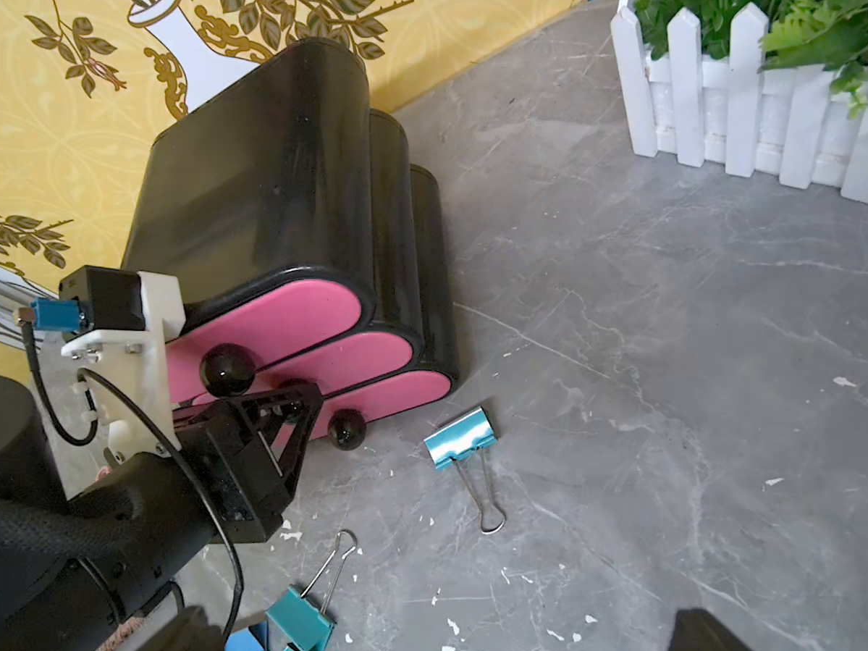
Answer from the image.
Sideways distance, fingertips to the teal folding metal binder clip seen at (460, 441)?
right 1.7 centimetres
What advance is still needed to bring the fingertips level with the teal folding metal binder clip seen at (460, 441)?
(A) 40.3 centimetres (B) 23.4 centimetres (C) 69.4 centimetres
(B)
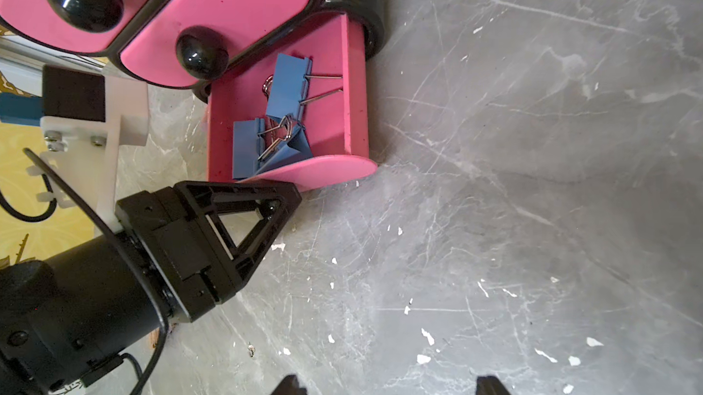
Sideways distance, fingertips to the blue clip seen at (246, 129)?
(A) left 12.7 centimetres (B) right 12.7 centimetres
(A)
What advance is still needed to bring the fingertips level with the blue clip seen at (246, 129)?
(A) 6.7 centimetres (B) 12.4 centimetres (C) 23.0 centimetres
(C)
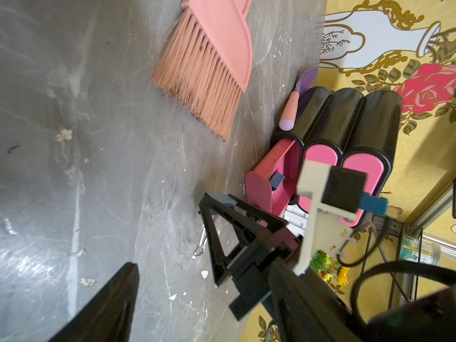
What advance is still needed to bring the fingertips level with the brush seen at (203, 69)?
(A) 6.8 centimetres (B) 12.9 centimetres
(B)
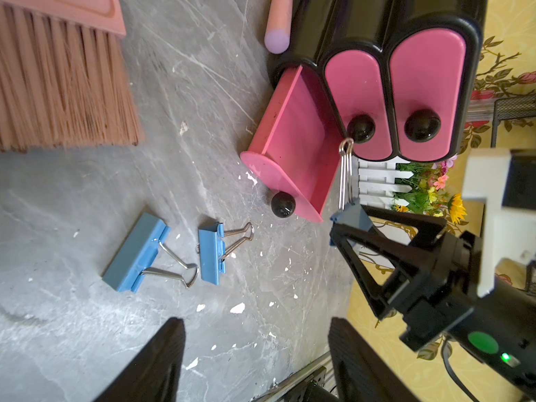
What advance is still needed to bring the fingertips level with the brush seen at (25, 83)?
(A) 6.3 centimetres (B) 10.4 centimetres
(A)
